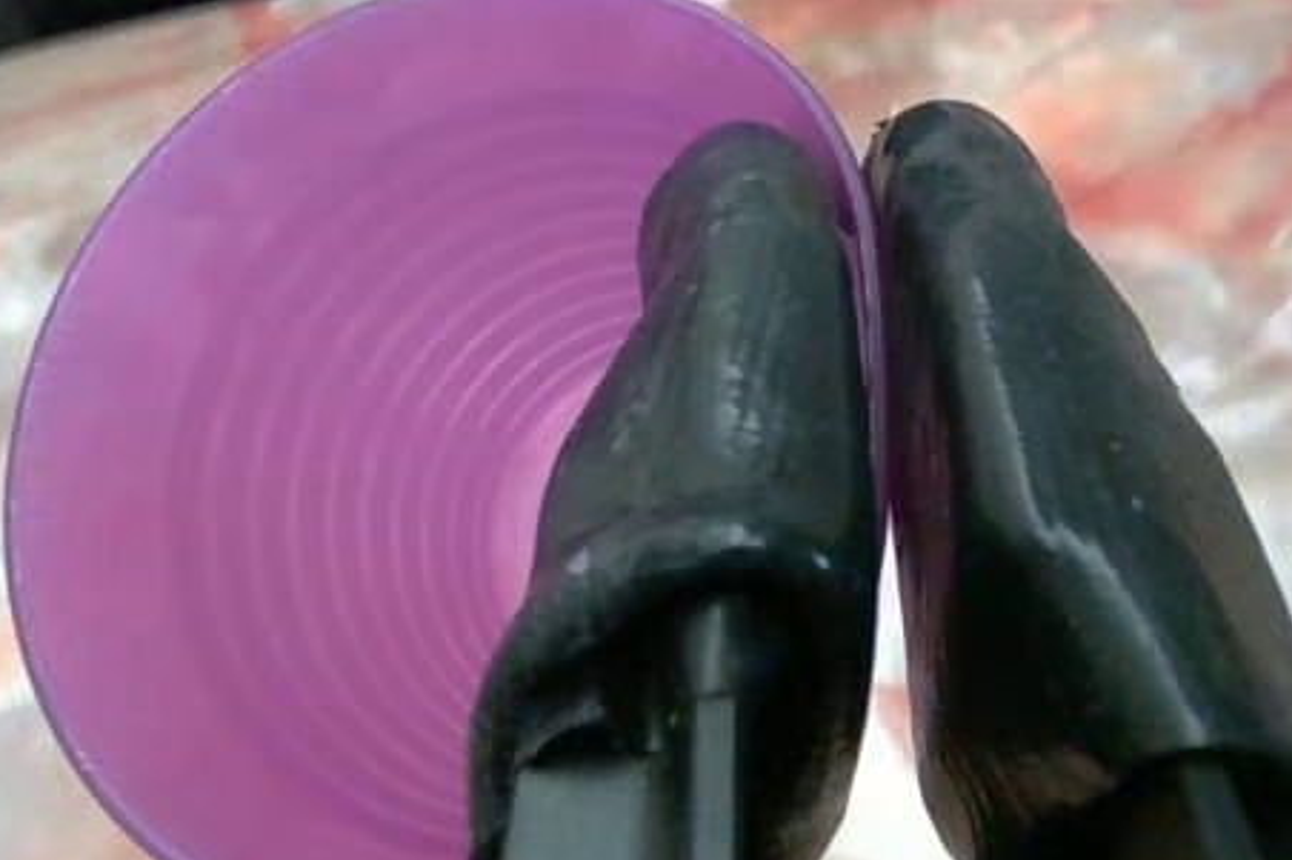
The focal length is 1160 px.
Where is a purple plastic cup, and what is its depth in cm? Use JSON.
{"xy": [338, 321], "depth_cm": 12.1}
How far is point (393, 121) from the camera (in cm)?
11.5
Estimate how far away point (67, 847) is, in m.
0.22
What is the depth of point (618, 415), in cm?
6.4
